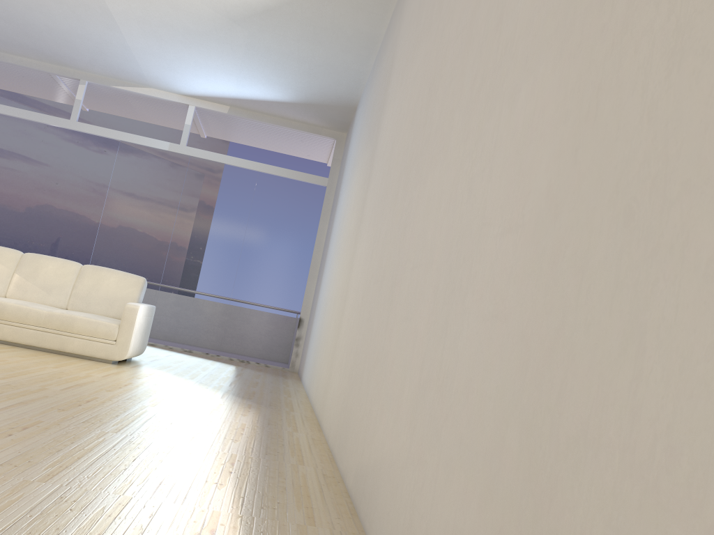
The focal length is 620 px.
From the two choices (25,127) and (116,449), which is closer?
(116,449)

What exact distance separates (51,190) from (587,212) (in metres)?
14.2

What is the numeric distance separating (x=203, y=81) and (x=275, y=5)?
8.76 feet

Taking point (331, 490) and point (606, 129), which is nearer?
point (606, 129)

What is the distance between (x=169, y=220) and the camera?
878 cm

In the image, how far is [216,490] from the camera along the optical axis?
2294 mm

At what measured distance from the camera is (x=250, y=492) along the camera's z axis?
2.36 meters

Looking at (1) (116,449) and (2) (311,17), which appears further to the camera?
(2) (311,17)

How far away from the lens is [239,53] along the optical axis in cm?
710

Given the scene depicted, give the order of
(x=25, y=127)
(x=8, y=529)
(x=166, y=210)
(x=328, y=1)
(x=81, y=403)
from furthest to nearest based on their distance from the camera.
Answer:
(x=25, y=127) → (x=166, y=210) → (x=328, y=1) → (x=81, y=403) → (x=8, y=529)

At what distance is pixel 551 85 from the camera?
49.9 inches

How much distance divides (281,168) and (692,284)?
858 centimetres

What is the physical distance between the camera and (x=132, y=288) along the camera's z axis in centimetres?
618

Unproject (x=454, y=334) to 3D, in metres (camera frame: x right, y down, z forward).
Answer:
(0.25, 0.17, 1.58)

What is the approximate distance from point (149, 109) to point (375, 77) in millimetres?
5044

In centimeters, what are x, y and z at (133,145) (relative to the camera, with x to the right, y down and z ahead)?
(-319, -173, 881)

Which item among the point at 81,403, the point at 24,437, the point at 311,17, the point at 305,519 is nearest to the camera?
the point at 305,519

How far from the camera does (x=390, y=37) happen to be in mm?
5224

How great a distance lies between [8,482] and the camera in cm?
194

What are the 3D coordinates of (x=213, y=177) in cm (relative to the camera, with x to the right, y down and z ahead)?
(-208, -130, 892)

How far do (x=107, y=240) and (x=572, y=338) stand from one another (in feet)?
28.2

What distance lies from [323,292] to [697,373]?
6.27 m

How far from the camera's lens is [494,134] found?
5.25 ft
